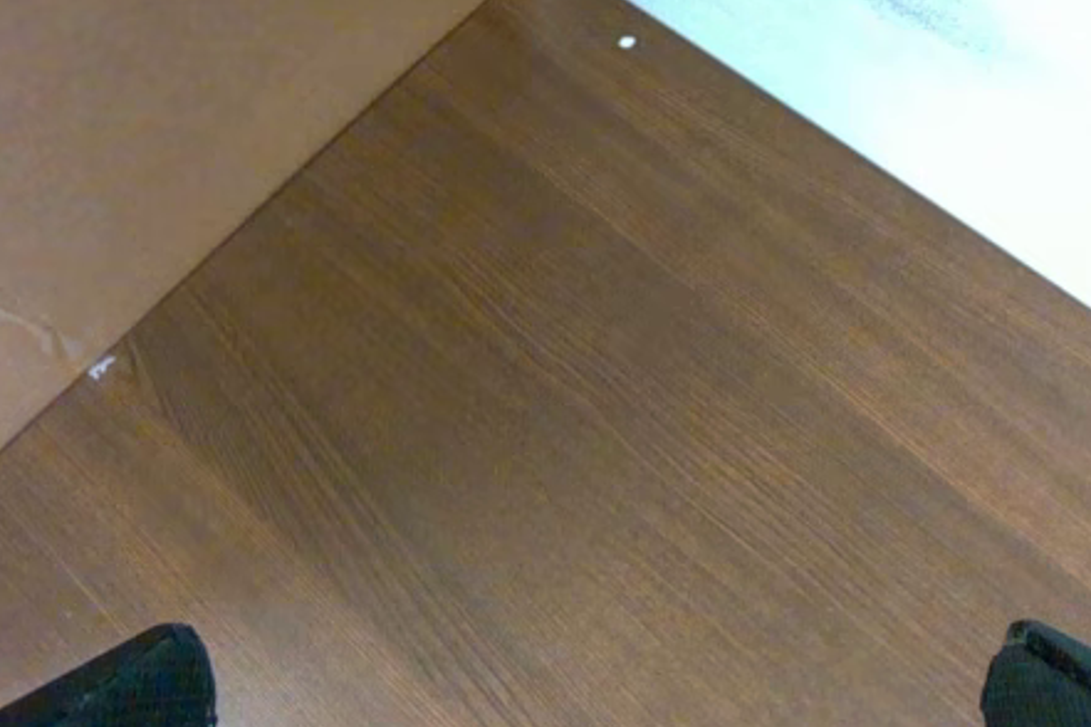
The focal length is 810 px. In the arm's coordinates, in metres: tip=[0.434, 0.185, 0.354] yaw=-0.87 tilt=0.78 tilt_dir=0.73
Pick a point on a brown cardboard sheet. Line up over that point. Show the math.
Brown cardboard sheet: pixel (85, 82)
Going straight down, the gripper lands at: (627, 653)
Offset right in the picture ~ -0.267 m
Offset up in the picture ~ 0.262 m
Picture right, in the arm's axes = (cos(yaw), sin(yaw)) = (cos(-0.87), sin(-0.87)) = (0.645, -0.764)
Picture up, in the arm's axes = (-sin(yaw), cos(yaw)) = (0.764, 0.645)
Move = offset right * picture right + offset up * picture up = -0.267 * (0.645, -0.764) + 0.262 * (0.764, 0.645) = (0.028, 0.373) m
Target = tip + move = (0.434, 0.185) + (0.028, 0.373) = (0.462, 0.558) m
Length of the move = sqrt(0.028**2 + 0.373**2) = 0.374 m
Lined up before the move (within 0.02 m)? 0.374 >= 0.02, so no
